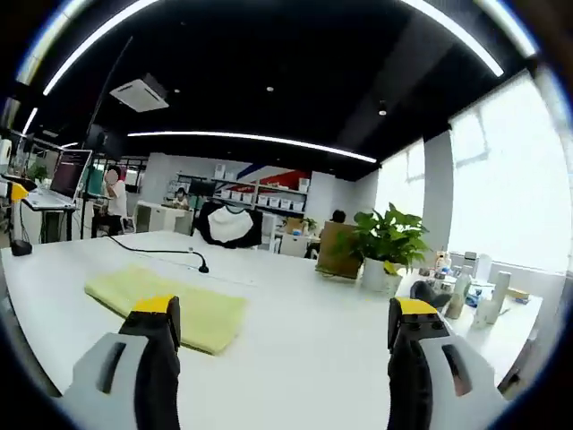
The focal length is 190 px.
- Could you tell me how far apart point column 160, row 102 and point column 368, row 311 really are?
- 3.7 meters
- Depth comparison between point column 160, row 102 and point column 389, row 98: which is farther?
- point column 160, row 102
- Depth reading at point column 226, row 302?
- 0.4 meters
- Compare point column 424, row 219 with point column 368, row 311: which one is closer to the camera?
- point column 368, row 311
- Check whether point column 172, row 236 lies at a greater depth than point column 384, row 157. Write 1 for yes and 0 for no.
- 0
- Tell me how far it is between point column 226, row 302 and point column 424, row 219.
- 2.8 meters
